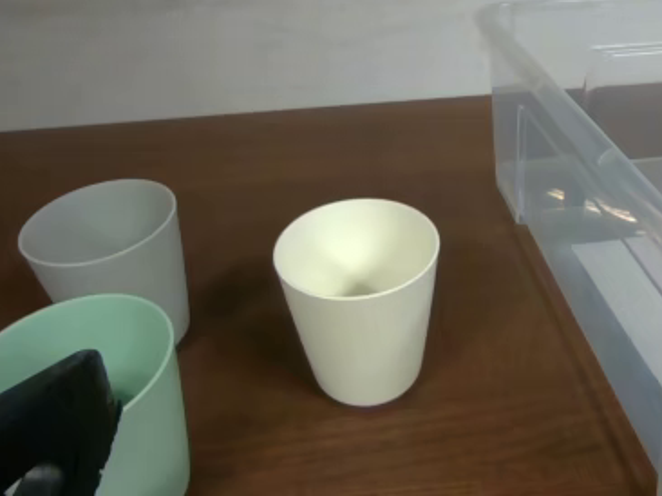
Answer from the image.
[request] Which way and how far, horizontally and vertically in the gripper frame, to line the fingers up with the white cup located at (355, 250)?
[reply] left 0.9 inches and down 4.1 inches
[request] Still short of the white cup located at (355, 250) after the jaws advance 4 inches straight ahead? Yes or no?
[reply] yes
